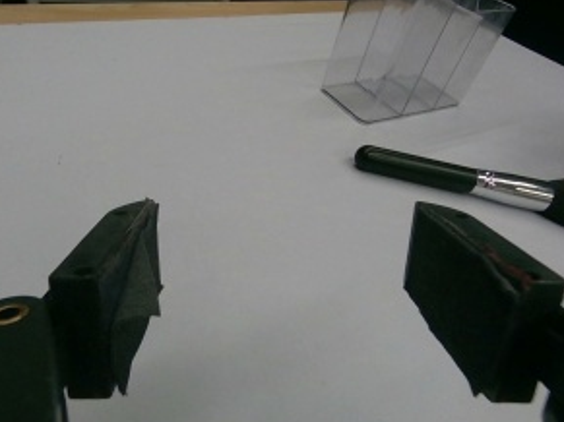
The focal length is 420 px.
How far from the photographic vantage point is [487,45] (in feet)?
1.167

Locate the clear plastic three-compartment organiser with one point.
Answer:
(413,47)

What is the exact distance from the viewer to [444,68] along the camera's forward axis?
1.127 feet

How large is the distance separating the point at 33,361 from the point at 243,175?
207mm

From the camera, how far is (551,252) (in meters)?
0.275

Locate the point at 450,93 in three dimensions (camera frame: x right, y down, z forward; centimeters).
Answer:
(14.4, -10.1, 37.7)

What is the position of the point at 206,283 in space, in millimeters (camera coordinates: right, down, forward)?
(-35, 34, 193)

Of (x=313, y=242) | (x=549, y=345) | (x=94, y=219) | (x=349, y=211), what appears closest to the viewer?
(x=549, y=345)

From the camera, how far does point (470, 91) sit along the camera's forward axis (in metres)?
0.433

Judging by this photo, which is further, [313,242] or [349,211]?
[349,211]

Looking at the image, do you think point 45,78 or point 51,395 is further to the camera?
point 45,78

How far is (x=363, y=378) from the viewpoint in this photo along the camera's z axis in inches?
7.03

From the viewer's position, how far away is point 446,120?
1.231ft

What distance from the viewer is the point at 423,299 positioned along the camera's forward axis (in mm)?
98

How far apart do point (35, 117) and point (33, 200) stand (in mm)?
78

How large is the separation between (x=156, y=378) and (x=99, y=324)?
9.9 centimetres

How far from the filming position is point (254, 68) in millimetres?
367

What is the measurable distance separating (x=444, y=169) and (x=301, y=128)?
10.2cm
